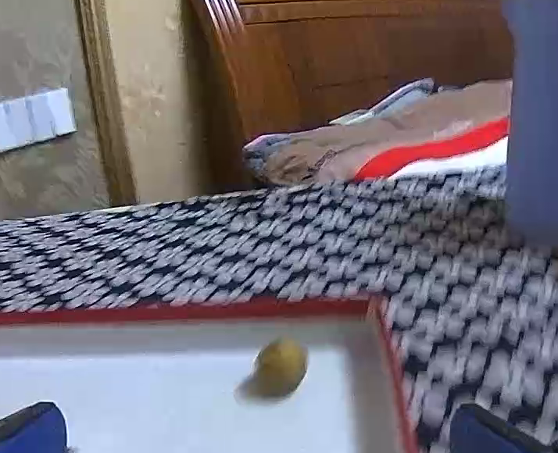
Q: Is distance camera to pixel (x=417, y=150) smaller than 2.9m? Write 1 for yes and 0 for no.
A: 1
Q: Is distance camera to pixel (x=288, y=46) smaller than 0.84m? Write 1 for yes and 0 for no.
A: 0
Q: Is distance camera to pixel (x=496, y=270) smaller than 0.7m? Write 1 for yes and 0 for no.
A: 1
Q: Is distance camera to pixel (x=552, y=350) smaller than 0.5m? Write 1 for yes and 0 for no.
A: 1
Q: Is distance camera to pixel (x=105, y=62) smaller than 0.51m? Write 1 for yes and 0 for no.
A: 0
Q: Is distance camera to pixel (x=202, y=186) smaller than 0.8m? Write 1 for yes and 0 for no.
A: 0
